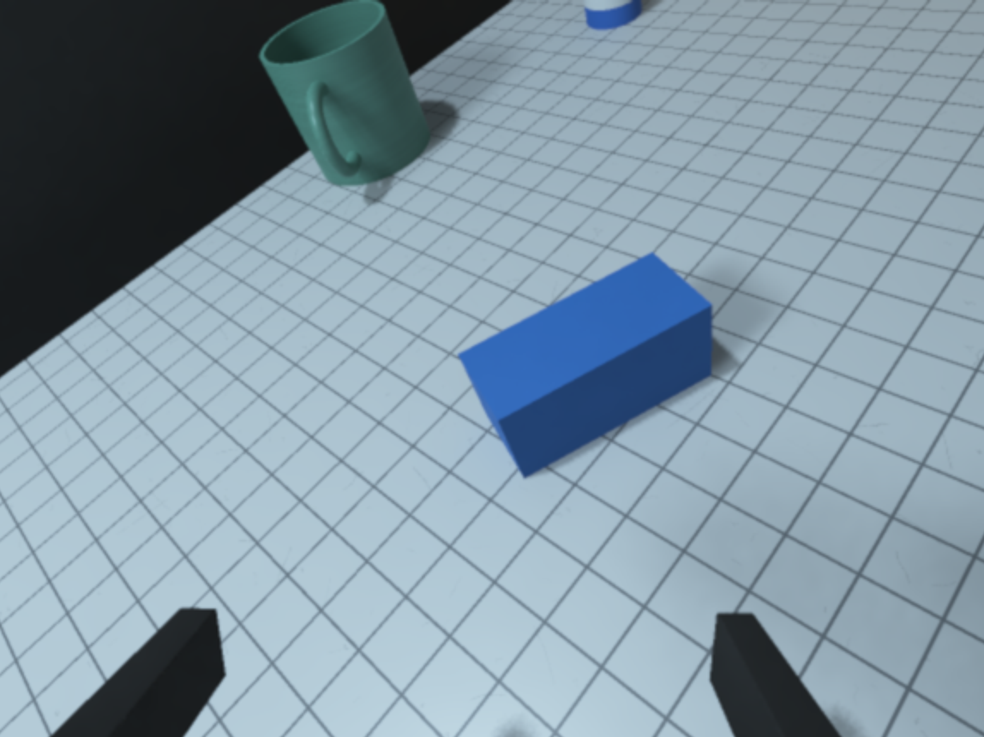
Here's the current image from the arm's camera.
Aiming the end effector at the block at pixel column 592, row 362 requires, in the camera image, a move up.
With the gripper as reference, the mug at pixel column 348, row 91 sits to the left.
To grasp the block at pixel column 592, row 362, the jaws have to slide right.
